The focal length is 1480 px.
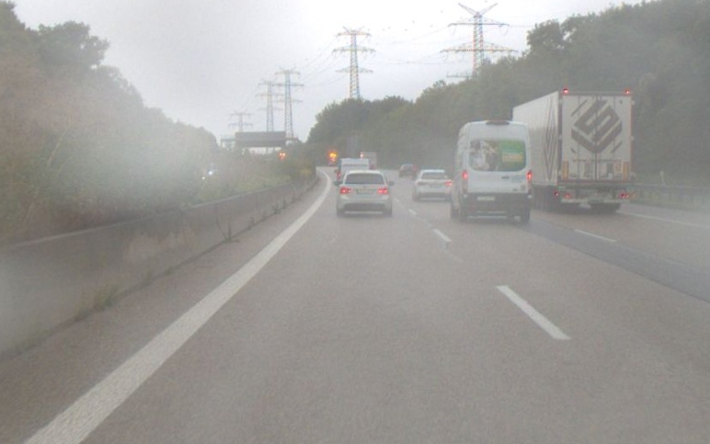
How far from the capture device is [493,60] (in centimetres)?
4883

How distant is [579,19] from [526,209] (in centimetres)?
1075

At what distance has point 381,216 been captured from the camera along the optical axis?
45051 mm

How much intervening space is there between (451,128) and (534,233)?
4.35 m

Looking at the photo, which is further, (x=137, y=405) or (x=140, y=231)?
(x=140, y=231)

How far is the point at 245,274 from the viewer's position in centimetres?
2173

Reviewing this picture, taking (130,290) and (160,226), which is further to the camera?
(160,226)

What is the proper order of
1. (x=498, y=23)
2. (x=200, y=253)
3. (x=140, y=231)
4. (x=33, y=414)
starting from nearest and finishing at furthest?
(x=33, y=414) → (x=140, y=231) → (x=200, y=253) → (x=498, y=23)

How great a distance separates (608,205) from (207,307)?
33.8 metres

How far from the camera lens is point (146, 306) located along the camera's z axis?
644 inches

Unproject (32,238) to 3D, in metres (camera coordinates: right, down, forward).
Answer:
(-3.32, 0.16, 15.44)

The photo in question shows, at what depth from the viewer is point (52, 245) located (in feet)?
46.8

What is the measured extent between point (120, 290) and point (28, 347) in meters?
3.97

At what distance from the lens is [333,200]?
4467 centimetres

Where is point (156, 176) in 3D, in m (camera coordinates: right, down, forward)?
(-2.64, -0.59, 19.92)

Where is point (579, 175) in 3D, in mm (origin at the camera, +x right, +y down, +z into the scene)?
(7418, -1466, 48780)

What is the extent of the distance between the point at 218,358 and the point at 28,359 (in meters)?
1.50

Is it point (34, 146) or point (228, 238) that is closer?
point (34, 146)

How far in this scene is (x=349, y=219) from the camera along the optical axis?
44739 millimetres

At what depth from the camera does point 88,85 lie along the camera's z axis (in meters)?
22.9

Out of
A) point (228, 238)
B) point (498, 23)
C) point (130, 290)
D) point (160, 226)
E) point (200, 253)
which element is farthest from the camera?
point (498, 23)

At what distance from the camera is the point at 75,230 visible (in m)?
16.7

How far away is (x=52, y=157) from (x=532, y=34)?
32.4 meters
